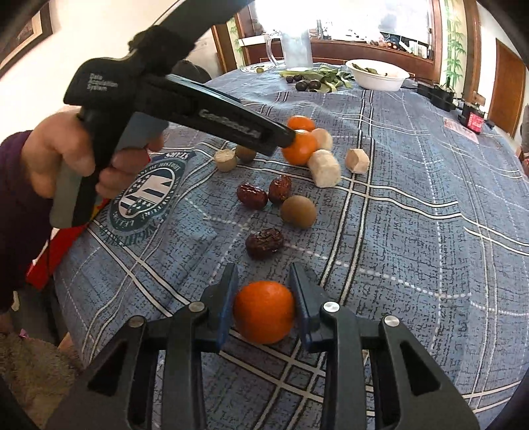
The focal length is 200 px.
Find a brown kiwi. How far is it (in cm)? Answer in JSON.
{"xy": [298, 211], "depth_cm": 13.7}
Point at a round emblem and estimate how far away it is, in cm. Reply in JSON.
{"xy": [145, 195], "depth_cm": 20.9}
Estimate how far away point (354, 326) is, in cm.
6.1
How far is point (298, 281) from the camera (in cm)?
9.5
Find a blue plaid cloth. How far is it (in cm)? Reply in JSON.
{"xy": [413, 212], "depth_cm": 13.5}
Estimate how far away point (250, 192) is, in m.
0.158
